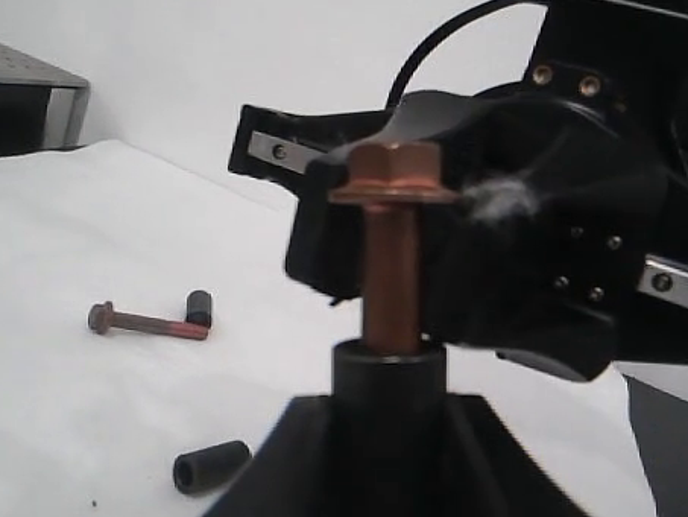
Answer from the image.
Which one's further back, the copper bolt at pixel column 391, row 275 or the spot at pixel column 84, row 263?
(A) the copper bolt at pixel column 391, row 275
(B) the spot at pixel column 84, row 263
Answer: (B)
If I'm looking through this camera, how far away is the black sleeve at pixel column 385, row 418?
(A) 19.6 cm
(B) 10.4 cm
(C) 5.5 cm
(D) 2.9 cm
Answer: (B)
which is nearer, the spot at pixel column 268, row 158 or the spot at pixel column 6, row 353
(A) the spot at pixel column 6, row 353
(B) the spot at pixel column 268, row 158
Answer: (B)
